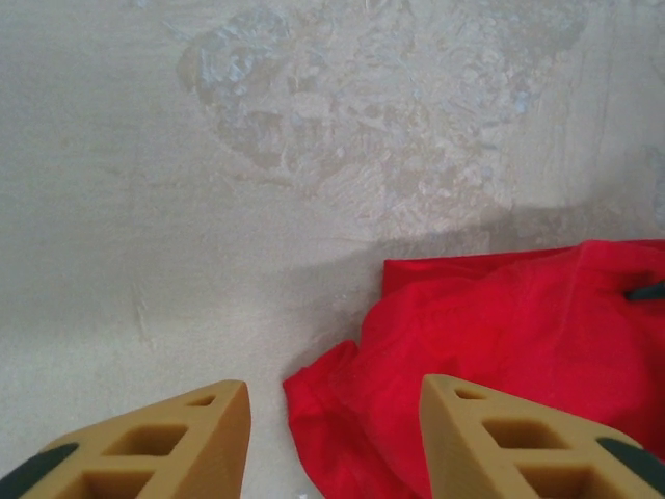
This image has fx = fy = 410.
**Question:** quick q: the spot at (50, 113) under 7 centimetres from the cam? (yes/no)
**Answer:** No.

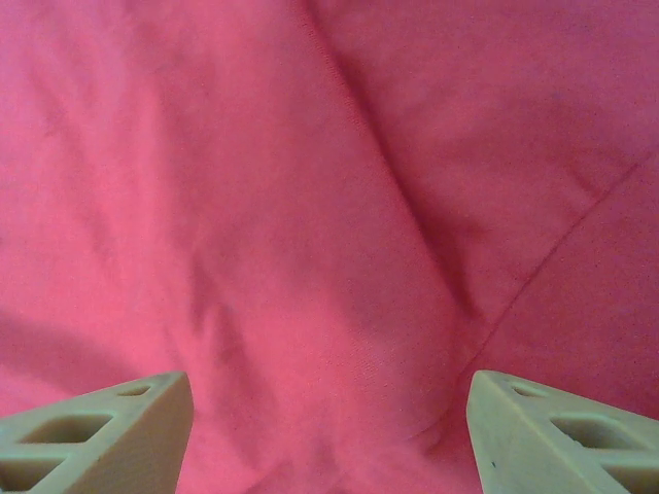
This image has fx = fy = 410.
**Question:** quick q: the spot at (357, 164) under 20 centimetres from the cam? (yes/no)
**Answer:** Yes.

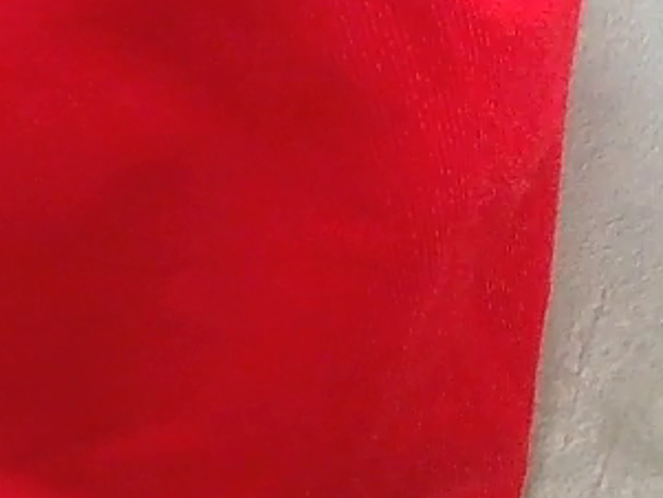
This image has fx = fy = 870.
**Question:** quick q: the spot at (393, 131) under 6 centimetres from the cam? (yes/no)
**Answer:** No.

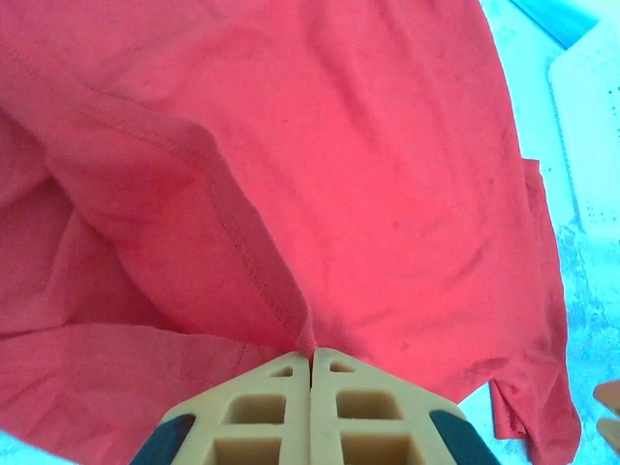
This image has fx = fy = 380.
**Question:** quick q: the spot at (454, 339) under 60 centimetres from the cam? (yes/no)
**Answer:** Yes.

